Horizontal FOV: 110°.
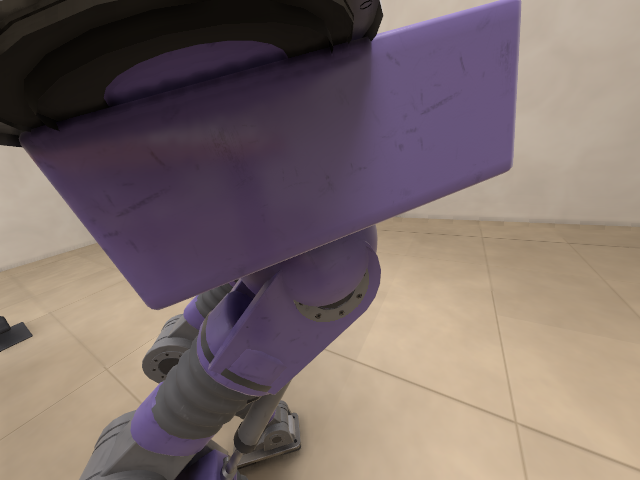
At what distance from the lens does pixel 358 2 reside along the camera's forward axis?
3.30 inches

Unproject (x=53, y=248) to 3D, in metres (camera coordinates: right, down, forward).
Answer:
(-2.895, 0.092, 2.445)

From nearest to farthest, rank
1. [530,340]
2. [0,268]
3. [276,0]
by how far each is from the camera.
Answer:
[276,0]
[530,340]
[0,268]

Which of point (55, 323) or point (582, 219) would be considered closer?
point (55, 323)

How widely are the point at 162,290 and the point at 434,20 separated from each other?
206 millimetres

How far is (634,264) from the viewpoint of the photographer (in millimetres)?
1150

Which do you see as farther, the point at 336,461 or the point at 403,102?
the point at 336,461

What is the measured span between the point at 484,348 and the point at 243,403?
0.893 m

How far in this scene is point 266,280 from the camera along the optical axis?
0.692ft

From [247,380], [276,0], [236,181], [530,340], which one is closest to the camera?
[276,0]

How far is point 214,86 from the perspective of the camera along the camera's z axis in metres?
0.102

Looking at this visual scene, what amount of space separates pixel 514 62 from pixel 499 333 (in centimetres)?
102.8

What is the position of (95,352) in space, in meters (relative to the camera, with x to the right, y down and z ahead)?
(-1.010, 0.506, 1.013)

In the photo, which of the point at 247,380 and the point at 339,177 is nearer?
the point at 339,177

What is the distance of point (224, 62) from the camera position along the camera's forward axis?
9.9cm

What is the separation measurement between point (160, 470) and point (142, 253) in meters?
0.306

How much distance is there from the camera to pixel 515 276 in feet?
3.845

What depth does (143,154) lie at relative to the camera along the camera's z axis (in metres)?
0.104

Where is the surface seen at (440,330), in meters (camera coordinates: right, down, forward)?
(0.484, 0.363, 0.903)

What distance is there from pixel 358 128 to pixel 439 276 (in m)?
1.324

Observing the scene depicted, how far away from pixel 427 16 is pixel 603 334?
2158 mm

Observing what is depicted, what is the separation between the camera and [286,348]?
8.98 inches

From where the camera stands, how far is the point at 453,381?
71.1 cm
